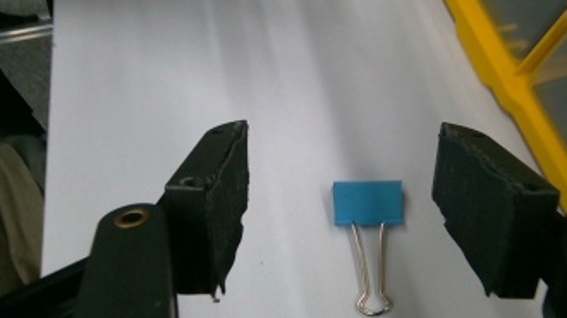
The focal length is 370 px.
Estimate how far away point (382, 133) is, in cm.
26.4
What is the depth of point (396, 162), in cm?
25.4
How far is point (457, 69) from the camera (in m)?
0.287
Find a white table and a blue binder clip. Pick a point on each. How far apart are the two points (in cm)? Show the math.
White table: pixel (286, 69), depth ≈ 29.0 cm
Blue binder clip: pixel (366, 201), depth ≈ 22.5 cm
Gap in the image plane ≈ 10.3 cm
Depth gap = 29.0 − 22.5 = 6.5 cm
Straight-line distance = √(gap in the image plane² + depth gap²) = √(10.3² + 6.5²) = 12.2 cm
